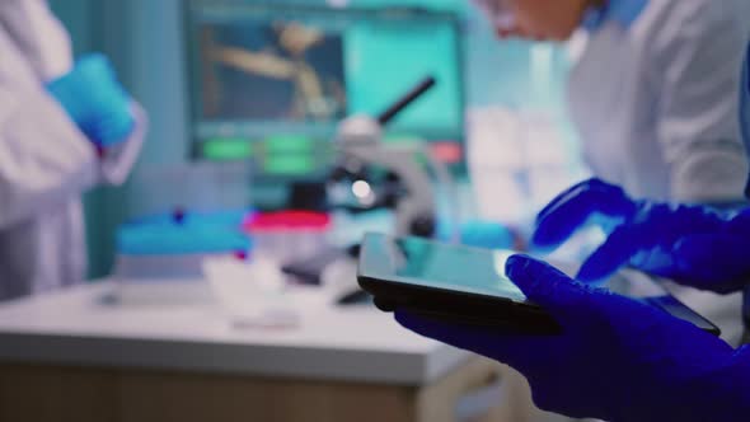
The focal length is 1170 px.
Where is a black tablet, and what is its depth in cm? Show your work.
Pixel: (477, 285)
Edge pixels: (360, 270), (718, 331)
Span in the image = sqrt((718 - 360)^2 + (331 - 270)^2) = 363 px
Real span: about 25.9 cm
Distance from the camera = focal length * real span / span in the image = 1170 * 25.9 / 363 = 83.5 cm
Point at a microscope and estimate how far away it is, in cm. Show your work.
Pixel: (378, 192)
Edge pixels: (340, 301), (434, 78)
Span in the image = sqrt((434 - 340)^2 + (301 - 78)^2) = 242 px
Real span: about 31.4 cm
Distance from the camera = focal length * real span / span in the image = 1170 * 31.4 / 242 = 151.8 cm
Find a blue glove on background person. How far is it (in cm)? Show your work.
Pixel: (95, 101)
Edge pixels: (74, 68), (122, 141)
Span in the image = sqrt((122 - 74)^2 + (141 - 68)^2) = 87 px
Real span: about 11.7 cm
Distance from the camera = focal length * real span / span in the image = 1170 * 11.7 / 87 = 157.3 cm
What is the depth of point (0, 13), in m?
1.521
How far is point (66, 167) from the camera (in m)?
1.469
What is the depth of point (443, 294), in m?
0.805
